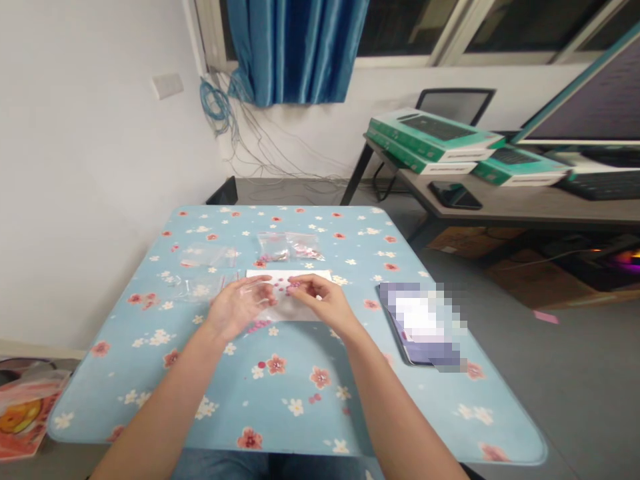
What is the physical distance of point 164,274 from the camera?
0.366 meters

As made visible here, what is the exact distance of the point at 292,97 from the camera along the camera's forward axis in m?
1.486

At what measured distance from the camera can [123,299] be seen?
31.4 centimetres

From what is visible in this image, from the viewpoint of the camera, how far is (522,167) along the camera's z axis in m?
0.739

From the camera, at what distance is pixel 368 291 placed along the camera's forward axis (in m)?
0.441

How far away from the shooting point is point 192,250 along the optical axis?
428 mm

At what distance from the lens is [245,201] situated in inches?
69.22

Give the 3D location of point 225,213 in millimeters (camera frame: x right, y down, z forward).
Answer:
(-260, -98, 549)

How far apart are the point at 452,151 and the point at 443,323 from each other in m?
0.615

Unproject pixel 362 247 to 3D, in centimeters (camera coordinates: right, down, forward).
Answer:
(8.9, 2.3, 53.6)

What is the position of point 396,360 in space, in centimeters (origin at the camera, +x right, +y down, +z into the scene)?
(10.4, 23.5, 35.3)

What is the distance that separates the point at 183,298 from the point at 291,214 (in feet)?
1.266

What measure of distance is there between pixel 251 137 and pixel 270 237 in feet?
5.698

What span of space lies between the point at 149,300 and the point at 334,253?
396mm

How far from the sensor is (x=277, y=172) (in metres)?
2.053

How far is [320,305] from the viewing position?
0.304 metres

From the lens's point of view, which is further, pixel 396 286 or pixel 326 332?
pixel 396 286

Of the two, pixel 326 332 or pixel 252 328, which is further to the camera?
pixel 326 332

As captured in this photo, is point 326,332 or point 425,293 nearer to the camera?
point 326,332

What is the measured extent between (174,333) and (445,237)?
59.95 inches

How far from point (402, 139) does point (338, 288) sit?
81.8 centimetres
